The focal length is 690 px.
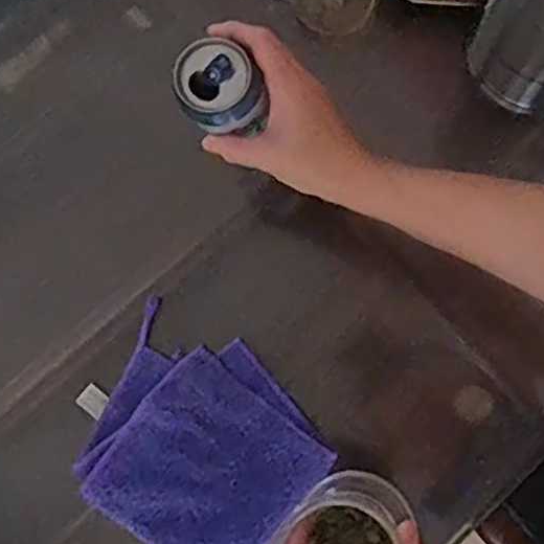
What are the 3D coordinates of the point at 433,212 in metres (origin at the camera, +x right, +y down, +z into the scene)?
(0.106, -0.039, 0.443)

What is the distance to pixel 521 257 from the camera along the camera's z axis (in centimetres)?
41.4

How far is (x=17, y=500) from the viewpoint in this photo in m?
0.704

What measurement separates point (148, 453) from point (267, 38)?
35.1cm

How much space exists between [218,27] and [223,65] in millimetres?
32

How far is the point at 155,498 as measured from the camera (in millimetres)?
597

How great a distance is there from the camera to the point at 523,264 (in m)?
0.416

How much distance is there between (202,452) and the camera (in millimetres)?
600

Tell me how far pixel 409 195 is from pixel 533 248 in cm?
8.8

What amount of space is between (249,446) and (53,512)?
23.7cm

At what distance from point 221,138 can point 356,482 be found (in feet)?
0.826

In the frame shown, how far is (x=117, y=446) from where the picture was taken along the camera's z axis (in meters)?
0.607

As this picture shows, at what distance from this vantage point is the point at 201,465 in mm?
599

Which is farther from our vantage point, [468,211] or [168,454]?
[168,454]

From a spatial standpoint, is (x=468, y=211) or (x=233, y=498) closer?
(x=468, y=211)

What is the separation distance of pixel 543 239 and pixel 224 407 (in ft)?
1.024

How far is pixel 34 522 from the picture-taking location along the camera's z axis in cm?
69.9

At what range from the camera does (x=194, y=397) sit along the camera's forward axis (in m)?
0.606

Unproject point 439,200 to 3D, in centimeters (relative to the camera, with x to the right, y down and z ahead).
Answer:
(11.0, -4.7, 43.9)

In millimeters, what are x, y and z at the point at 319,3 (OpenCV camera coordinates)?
(46, -259, 640)
